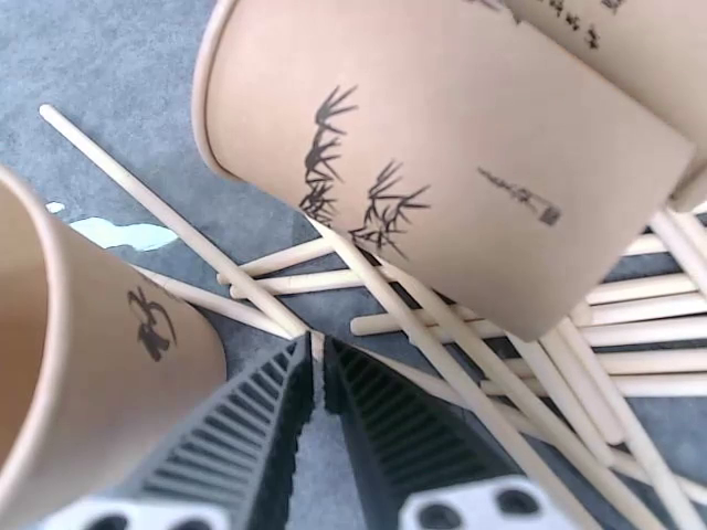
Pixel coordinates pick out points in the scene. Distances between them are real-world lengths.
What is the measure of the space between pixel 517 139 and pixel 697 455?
0.10 metres

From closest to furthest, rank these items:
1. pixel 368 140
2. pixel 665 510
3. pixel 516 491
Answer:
pixel 516 491, pixel 368 140, pixel 665 510

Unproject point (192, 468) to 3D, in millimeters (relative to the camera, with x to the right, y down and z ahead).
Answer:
(-26, 33, 83)

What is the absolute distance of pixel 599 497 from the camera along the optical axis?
0.426ft

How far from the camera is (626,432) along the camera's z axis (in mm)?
127

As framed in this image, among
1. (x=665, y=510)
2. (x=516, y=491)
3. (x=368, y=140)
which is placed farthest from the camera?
(x=665, y=510)

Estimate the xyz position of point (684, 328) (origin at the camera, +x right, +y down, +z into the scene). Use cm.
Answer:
(8.9, 1.7, 13.4)

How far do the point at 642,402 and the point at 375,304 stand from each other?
0.08 metres

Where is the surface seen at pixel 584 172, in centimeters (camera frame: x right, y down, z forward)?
(4.3, -1.7, 9.2)

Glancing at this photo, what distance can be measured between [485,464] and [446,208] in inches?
1.87

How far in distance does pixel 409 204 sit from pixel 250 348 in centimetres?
7.9

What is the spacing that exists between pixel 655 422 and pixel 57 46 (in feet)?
0.76

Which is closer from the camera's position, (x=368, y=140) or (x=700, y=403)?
(x=368, y=140)

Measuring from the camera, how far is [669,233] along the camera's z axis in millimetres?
135

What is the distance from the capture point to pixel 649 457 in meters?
0.12

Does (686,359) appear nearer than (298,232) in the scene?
Yes

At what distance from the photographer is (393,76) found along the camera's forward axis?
9.4 centimetres

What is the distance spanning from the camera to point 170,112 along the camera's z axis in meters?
0.17

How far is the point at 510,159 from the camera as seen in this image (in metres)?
0.09

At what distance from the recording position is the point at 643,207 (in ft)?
0.30

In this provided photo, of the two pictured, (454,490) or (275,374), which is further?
(275,374)

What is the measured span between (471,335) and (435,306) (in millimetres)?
12

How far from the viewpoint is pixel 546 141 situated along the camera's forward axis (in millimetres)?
92
